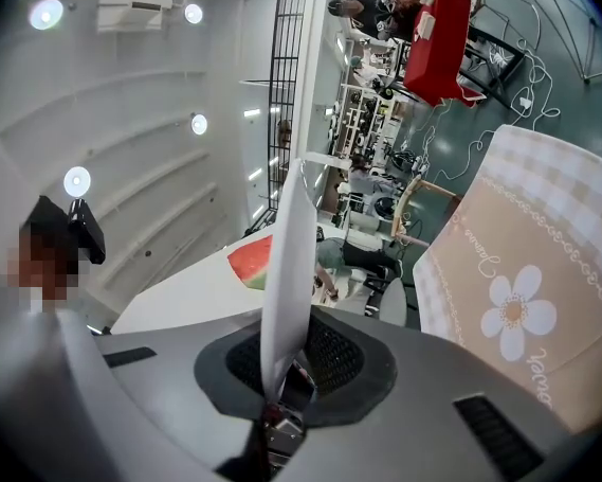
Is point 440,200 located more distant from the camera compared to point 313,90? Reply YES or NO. NO
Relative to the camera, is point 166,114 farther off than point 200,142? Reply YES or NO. NO
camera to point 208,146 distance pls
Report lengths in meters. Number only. 4.53
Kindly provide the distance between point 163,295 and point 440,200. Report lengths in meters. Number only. 4.02
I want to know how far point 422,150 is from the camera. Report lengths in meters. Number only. 1.86
